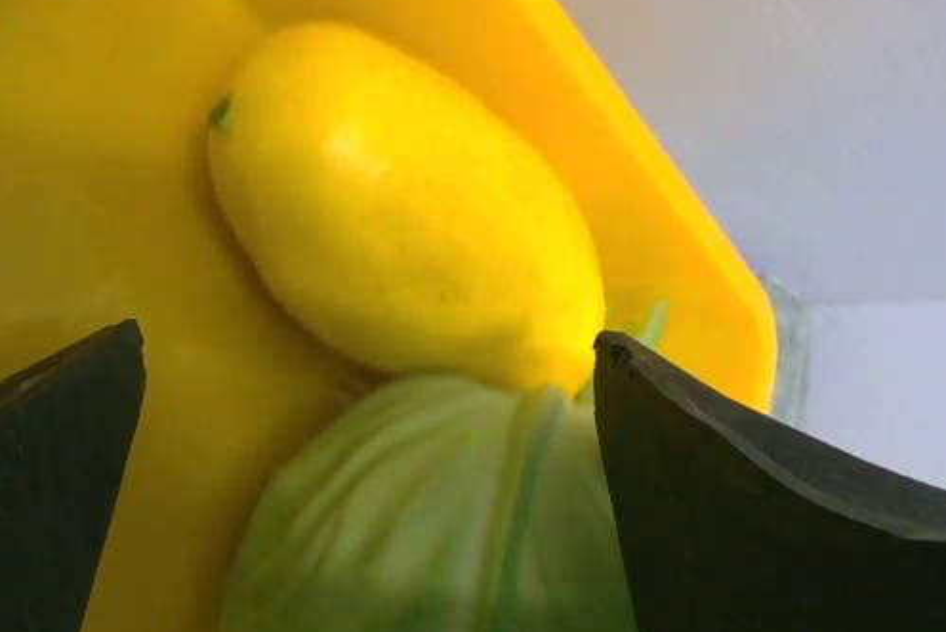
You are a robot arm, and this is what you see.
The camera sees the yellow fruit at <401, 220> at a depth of 0.165 metres.
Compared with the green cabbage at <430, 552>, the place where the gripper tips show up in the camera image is higher.
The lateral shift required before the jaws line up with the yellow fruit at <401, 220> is 0.007 metres to the right.
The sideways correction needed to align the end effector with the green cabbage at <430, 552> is 0.012 metres to the right.
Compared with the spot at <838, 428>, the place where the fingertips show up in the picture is higher.
